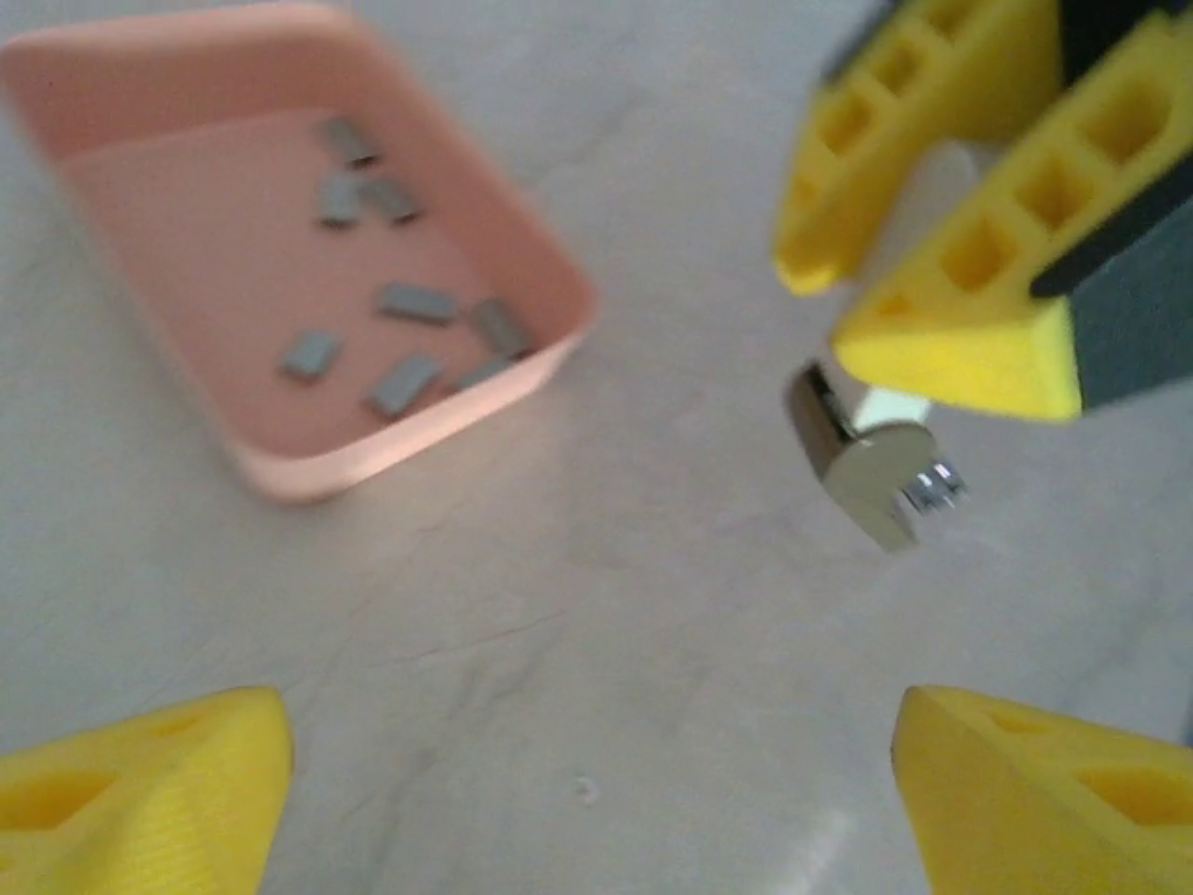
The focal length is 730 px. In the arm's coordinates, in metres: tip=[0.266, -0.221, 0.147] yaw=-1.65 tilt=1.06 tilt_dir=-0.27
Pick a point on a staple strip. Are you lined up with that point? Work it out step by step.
Staple strip: at (862, 467)
Spot straight below the gripper: (437, 832)
Error right in the image ≈ 0.069 m
Error up in the image ≈ 0.063 m
Image right, in the arm's axes = (cos(yaw), sin(yaw)) = (cos(-1.65), sin(-1.65)) = (-0.079, -0.997)
Image up, in the arm's axes = (-sin(yaw), cos(yaw)) = (0.997, -0.079)
Move = error right × image right + error up × image up = 0.069 × (-0.079, -0.997) + 0.063 × (0.997, -0.079) = (0.057, -0.074) m
New position = tip + move = (0.266, -0.221) + (0.057, -0.074) = (0.323, -0.295) m
Length of the move = √(0.057² + (-0.074)²) = 0.093 m
Lined up (within 0.02 m)? 0.093 ≥ 0.02, so no
